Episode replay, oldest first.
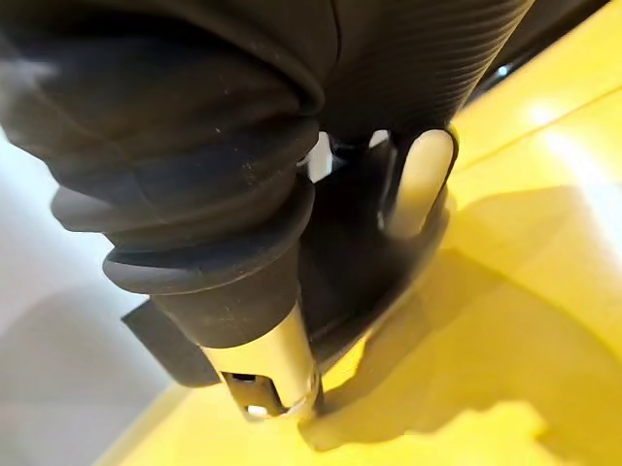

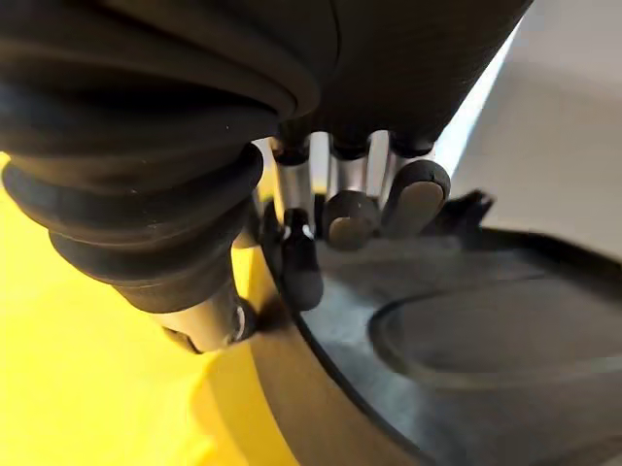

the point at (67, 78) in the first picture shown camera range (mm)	39
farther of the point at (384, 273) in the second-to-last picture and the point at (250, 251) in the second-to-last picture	point at (384, 273) in the second-to-last picture
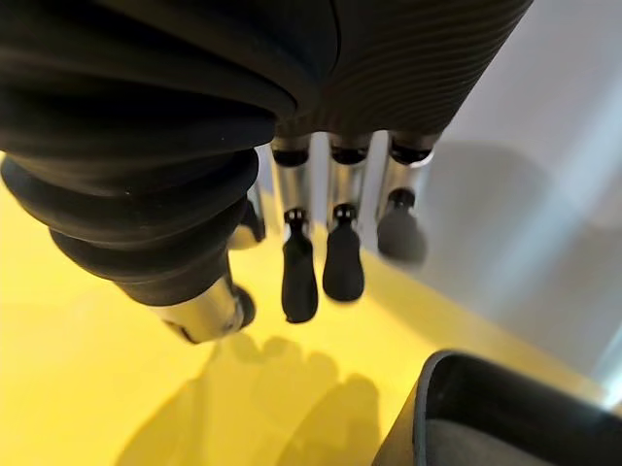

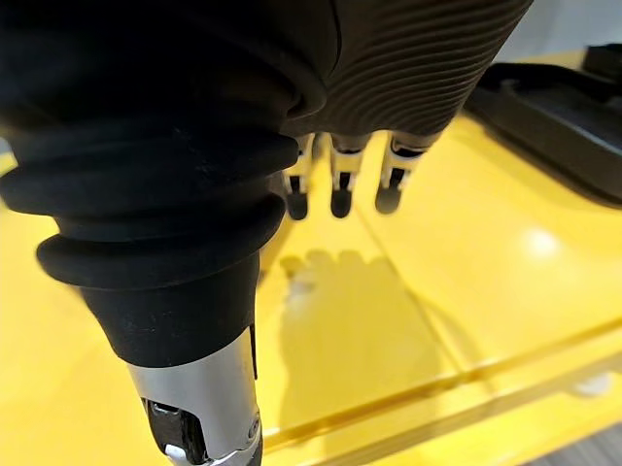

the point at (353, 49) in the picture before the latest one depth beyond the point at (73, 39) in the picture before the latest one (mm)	29
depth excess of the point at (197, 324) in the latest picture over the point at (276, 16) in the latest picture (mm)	22
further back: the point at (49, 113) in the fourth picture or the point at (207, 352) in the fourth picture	point at (207, 352) in the fourth picture
